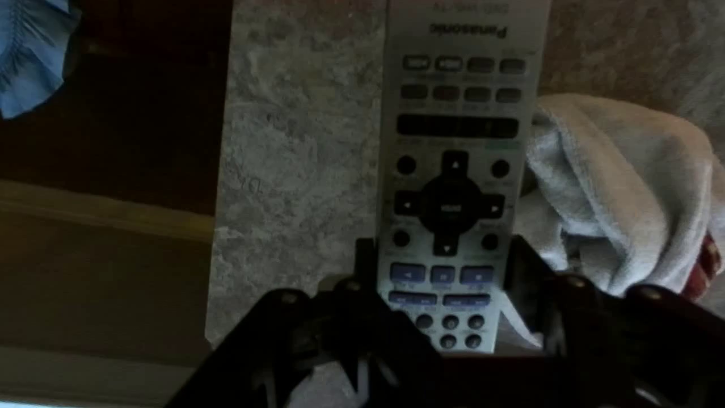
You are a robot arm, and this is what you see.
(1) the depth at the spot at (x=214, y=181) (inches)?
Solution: 34.3
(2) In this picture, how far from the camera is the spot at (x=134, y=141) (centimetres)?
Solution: 82.6
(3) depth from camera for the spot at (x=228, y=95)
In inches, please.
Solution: 10.3
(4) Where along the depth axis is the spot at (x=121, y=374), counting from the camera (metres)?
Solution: 0.538
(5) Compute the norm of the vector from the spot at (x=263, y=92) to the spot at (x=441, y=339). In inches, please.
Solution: 7.3
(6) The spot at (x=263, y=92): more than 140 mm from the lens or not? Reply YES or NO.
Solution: YES.
